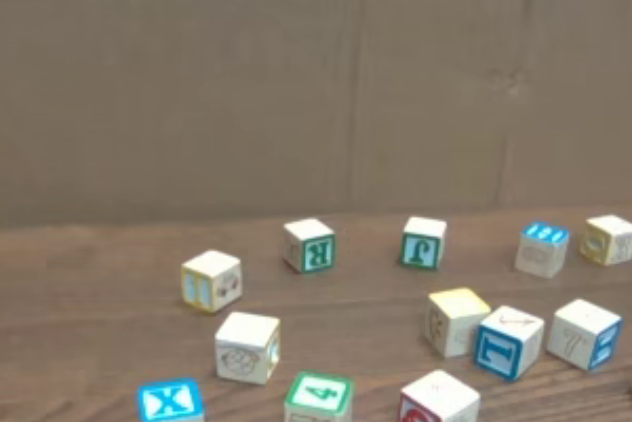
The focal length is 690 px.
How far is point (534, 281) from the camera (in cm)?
53.3
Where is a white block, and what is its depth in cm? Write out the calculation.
Location: (247, 334)
Edges: (247, 313), (247, 380)
Size in pixels = 380 - 313 = 67 px
Real size ≈ 4.0 cm
Distance = focal length * real size / size in pixels = 690 * 4.0 / 67 = 41.2 cm
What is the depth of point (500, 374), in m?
0.42
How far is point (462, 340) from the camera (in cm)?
43.5
